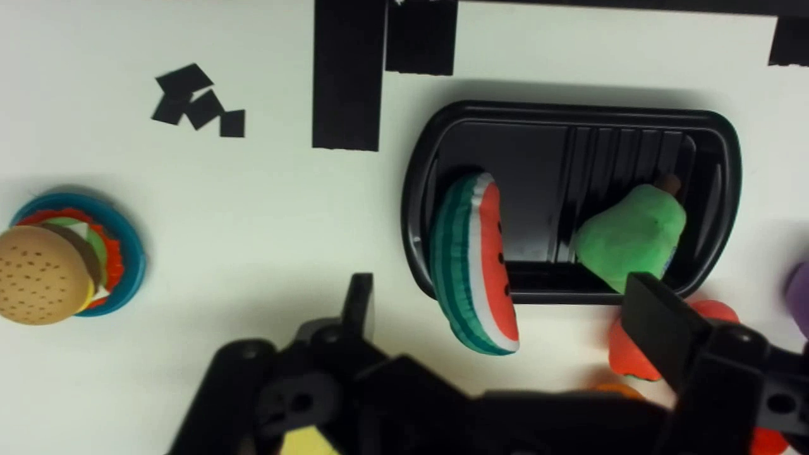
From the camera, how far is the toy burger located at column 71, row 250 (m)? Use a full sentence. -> The z-distance from the camera to the toy burger located at column 71, row 250 is 0.306 m.
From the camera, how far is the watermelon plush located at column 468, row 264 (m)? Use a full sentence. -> The z-distance from the camera to the watermelon plush located at column 468, row 264 is 0.305 m.
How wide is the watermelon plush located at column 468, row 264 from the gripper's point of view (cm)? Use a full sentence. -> Width-wise, the watermelon plush located at column 468, row 264 comes in at 5.1 cm.
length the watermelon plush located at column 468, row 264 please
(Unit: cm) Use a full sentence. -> Physically, the watermelon plush located at column 468, row 264 is about 12.3 cm in length.
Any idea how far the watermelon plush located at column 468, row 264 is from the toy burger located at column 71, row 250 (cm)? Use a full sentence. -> The watermelon plush located at column 468, row 264 and the toy burger located at column 71, row 250 sit about 26.1 cm from each other.
